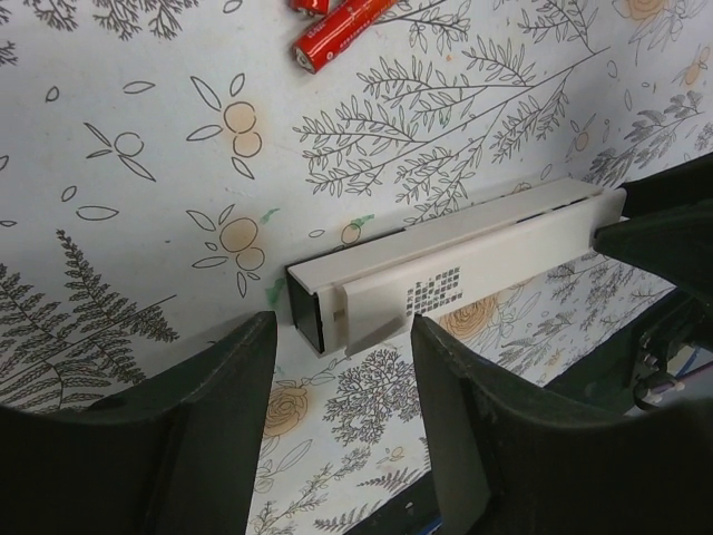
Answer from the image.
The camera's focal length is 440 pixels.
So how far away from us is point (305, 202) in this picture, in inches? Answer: 5.9in
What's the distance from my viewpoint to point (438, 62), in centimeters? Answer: 15.3cm
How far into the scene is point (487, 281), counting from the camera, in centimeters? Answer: 17.2cm
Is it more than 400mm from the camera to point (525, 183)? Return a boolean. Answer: false
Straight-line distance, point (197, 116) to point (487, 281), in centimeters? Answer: 11.9cm
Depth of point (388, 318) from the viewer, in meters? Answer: 0.152m
